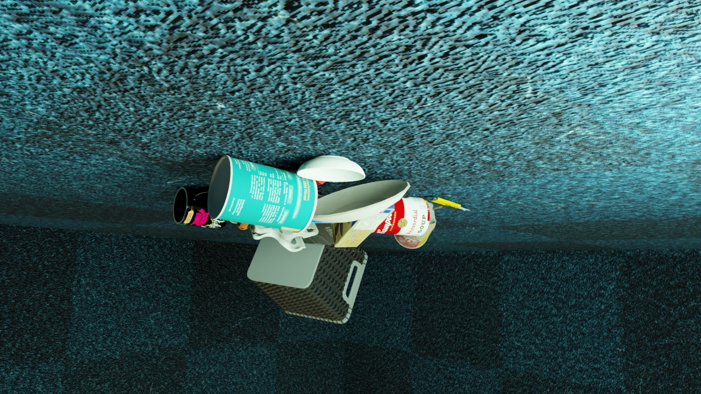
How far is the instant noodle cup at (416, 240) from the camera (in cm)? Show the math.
Opposite edges: (395, 239), (435, 224)
Real size across the line of sight ≈ 11.3 cm
Size in the image = √((435 - 395)² + (239 - 224)²) = 43 px
Focal length ≈ 500 px
Distance = focal length × real size / size in the image = 500 × 11.3 / 43 = 131.4 cm
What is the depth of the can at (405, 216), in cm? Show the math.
Opposite edges: (378, 225), (428, 225)
Real size across the line of sight ≈ 10.9 cm
Size in the image = 428 - 378 = 50 px
Distance = focal length × real size / size in the image = 500 × 10.9 / 50 = 109.0 cm
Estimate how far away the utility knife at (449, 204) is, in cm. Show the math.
Opposite edges: (432, 198), (469, 210)
Real size across the line of sight ≈ 8.9 cm
Size in the image = √((469 - 432)² + (210 - 198)²) = 39 px
Distance = focal length × real size / size in the image = 500 × 8.9 / 39 = 114.1 cm
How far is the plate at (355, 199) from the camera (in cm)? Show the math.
Opposite edges: (314, 213), (410, 186)
Real size across the line of sight ≈ 17.0 cm
Size in the image = √((410 - 314)² + (213 - 186)²) = 100 px
Distance = focal length × real size / size in the image = 500 × 17.0 / 100 = 85.0 cm
